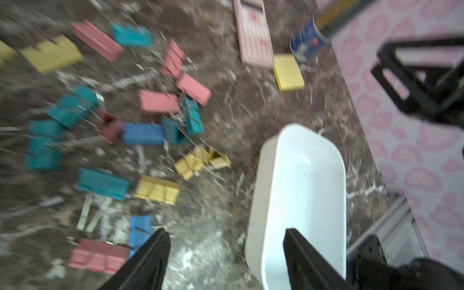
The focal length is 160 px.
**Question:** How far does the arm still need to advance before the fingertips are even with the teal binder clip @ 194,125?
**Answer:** The along-axis distance from the fingertips to the teal binder clip @ 194,125 works out to 181mm.

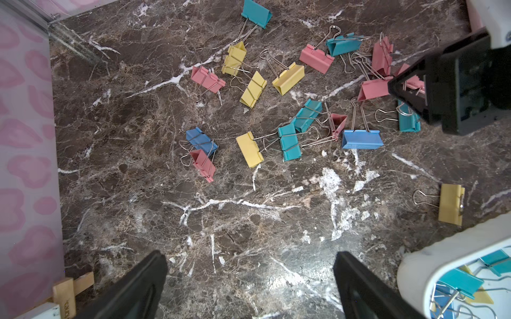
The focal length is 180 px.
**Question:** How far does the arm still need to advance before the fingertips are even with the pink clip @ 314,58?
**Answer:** The along-axis distance from the fingertips to the pink clip @ 314,58 works out to 266mm.

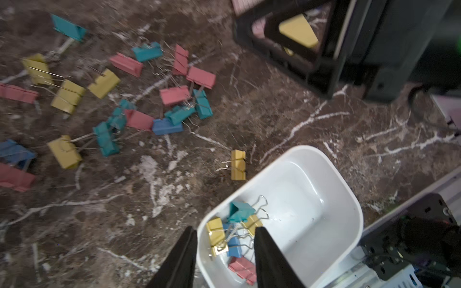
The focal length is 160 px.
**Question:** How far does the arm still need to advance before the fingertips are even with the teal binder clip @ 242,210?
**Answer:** The along-axis distance from the fingertips to the teal binder clip @ 242,210 works out to 117mm.

